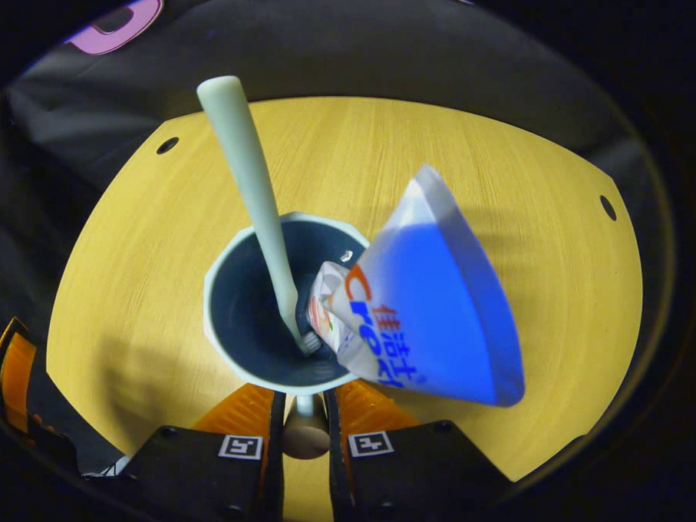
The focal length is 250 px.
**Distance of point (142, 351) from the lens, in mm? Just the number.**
189

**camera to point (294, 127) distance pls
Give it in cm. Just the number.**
30.8

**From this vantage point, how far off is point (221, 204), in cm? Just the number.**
25.9

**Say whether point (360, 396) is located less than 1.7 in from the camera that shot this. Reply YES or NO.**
NO

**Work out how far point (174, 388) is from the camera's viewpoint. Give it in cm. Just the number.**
17.5

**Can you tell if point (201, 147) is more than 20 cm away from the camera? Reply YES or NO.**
YES

